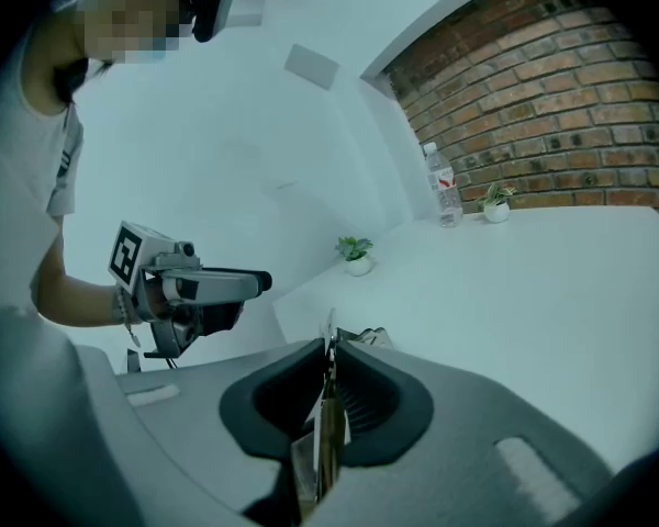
What distance separates the spot at pixel x=201, y=172 from the camera?
Roughly 0.419 m
From this vantage point, how far off is the spot at pixel x=214, y=138?
Roughly 0.419 m
Taking 0.68 m as the threshold, is the spot at pixel x=246, y=242 beyond it from the camera? Yes or no?
No
Checking: how far is the spot at pixel x=458, y=157 from my camera right now?
Roughly 0.476 m
More than 0.8 m between the camera and the spot at pixel x=405, y=249? Yes or no?
No
Tell me the distance between the camera and the spot at pixel x=303, y=255.
Roughly 0.571 m
How distant is the spot at pixel x=246, y=242 from the spot at pixel x=200, y=188?
Roughly 0.237 m
